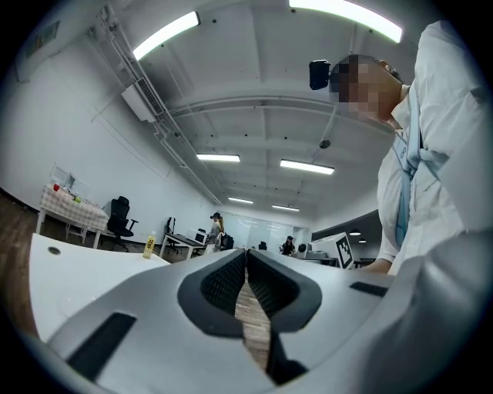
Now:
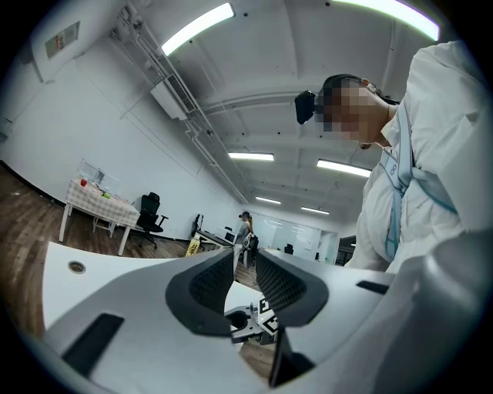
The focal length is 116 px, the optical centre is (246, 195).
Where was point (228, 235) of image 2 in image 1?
[198, 236]
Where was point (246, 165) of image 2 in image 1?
[217, 166]
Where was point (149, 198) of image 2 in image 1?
[118, 202]
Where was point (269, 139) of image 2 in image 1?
[237, 141]
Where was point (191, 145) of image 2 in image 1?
[160, 147]
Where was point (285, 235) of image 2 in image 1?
[259, 234]
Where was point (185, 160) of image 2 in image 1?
[154, 162]
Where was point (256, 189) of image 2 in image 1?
[229, 190]
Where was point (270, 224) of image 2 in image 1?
[245, 223]
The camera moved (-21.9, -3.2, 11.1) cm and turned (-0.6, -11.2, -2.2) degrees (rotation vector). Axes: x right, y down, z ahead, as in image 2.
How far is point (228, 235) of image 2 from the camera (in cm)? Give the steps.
Same point in image 1: (198, 236)
Lens distortion: small
Corrected for the turn = (198, 236) rotated by (0.6, 11.2, 2.2) degrees = (222, 231)
Shift in x = 222 − 228 = -6 px, too small to triangulate
Estimated depth ≈ 258.1 cm
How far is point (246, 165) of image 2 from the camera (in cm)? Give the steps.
Same point in image 1: (217, 166)
Lens distortion: small
Corrected for the turn = (217, 166) rotated by (0.6, 11.2, 2.2) degrees = (241, 165)
Shift in x = 241 − 246 = -5 px, too small to triangulate
Estimated depth ≈ 462.8 cm
